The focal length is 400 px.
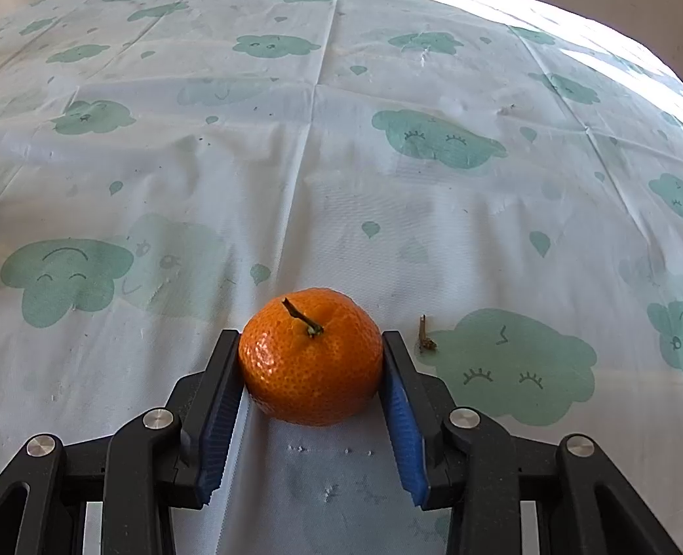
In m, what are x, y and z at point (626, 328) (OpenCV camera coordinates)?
(0.122, 0.025, 0.140)

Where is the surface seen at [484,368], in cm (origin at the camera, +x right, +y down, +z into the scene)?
(4.9, 3.2, 12.9)

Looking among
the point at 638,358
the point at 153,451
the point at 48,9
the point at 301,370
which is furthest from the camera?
the point at 48,9

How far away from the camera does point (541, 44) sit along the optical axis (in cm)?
31.1

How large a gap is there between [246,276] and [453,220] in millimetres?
88

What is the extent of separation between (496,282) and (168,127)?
180mm

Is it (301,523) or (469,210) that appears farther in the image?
(469,210)

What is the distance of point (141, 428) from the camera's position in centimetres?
7.3

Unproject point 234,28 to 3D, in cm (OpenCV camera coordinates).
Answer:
(-8.5, -20.4, 27.7)

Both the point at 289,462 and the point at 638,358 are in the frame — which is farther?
the point at 638,358

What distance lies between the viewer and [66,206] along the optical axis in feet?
0.518

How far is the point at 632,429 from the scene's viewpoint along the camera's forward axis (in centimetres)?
11.5

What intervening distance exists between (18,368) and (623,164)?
1.094 feet

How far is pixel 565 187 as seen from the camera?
0.610ft

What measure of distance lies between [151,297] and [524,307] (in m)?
0.140

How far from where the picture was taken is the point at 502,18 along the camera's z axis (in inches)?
13.51

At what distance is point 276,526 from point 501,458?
0.066 meters

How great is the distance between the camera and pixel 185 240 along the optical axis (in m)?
0.151

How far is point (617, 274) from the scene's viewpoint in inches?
6.13

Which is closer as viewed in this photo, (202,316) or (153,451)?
(153,451)

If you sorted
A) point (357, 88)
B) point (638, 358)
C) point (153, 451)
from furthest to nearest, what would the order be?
point (357, 88)
point (638, 358)
point (153, 451)

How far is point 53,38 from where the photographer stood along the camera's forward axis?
289mm

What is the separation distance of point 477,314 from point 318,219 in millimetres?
73
